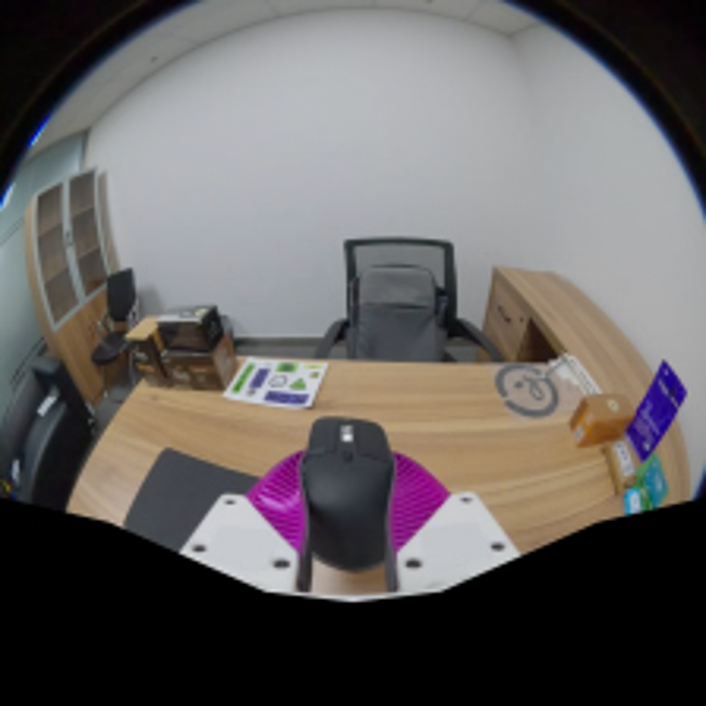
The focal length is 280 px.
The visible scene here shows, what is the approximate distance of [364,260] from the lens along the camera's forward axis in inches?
39.37

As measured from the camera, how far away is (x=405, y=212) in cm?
139.1

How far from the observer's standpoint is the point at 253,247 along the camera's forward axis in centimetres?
156.9

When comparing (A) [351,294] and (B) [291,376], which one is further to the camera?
(A) [351,294]

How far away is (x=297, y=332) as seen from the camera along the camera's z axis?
1.900m

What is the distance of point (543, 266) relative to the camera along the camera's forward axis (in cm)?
141.8

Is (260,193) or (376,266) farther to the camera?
(260,193)

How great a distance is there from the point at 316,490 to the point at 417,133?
163.2cm

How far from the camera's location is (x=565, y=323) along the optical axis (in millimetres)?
733

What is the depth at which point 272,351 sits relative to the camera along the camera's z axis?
76.93 inches

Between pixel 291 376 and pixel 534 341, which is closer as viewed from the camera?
pixel 291 376

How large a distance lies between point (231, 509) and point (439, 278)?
41.08 inches

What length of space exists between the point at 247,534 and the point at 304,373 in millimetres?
518

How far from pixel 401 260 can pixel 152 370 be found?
0.899 meters

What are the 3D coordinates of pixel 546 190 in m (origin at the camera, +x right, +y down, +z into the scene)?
(1.186, -0.989, 1.132)

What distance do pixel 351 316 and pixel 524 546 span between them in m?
0.864

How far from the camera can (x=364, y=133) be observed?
1138 millimetres

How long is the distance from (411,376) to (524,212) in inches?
57.17

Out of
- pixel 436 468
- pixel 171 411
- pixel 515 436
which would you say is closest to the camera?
pixel 436 468

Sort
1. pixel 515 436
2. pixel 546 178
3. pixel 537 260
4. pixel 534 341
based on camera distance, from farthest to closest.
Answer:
pixel 537 260 → pixel 546 178 → pixel 534 341 → pixel 515 436

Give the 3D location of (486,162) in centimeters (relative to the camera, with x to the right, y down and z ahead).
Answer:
(75.6, -107.4, 113.7)

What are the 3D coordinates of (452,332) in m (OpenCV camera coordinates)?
(0.386, -0.076, 1.032)

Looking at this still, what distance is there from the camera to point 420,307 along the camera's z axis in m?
0.924
